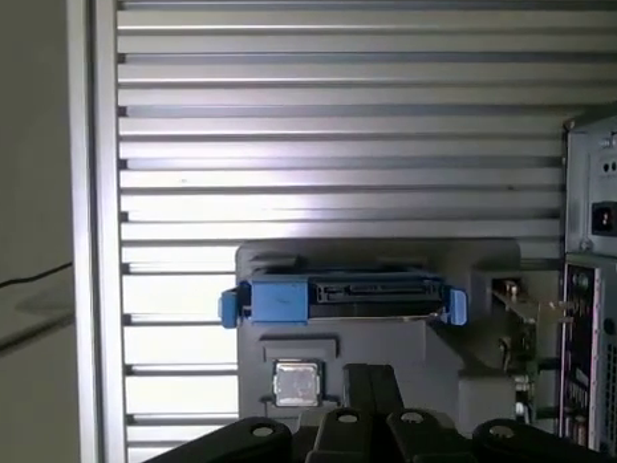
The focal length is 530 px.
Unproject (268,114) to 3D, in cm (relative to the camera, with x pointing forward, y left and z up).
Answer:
(40.0, 3.0, 8.8)

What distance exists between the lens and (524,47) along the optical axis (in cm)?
39.2

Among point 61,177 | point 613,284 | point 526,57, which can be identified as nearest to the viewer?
point 613,284

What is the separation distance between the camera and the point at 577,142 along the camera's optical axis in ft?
1.26

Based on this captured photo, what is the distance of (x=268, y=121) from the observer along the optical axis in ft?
1.31

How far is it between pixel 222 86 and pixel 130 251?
144 millimetres

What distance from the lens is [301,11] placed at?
1.299 feet

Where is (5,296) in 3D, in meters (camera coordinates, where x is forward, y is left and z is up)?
(1.232, 0.699, -0.151)

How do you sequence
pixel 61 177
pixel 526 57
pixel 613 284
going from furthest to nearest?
pixel 61 177 → pixel 526 57 → pixel 613 284

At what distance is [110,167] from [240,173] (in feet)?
0.33

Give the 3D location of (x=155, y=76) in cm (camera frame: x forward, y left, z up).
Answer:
(40.1, 11.5, 11.7)

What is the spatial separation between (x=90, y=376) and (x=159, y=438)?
0.07m

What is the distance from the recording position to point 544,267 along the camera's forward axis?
0.40m

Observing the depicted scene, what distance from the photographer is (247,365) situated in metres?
0.40

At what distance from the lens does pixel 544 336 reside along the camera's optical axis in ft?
1.31

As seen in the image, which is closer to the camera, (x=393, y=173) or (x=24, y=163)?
(x=393, y=173)

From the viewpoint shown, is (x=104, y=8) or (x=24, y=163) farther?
(x=24, y=163)

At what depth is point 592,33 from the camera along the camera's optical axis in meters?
0.39

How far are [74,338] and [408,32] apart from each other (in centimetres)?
107.9

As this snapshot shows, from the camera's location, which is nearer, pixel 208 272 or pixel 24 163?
pixel 208 272

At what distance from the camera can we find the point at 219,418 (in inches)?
16.00

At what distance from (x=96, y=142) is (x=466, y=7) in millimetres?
300

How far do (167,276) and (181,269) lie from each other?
1.1cm
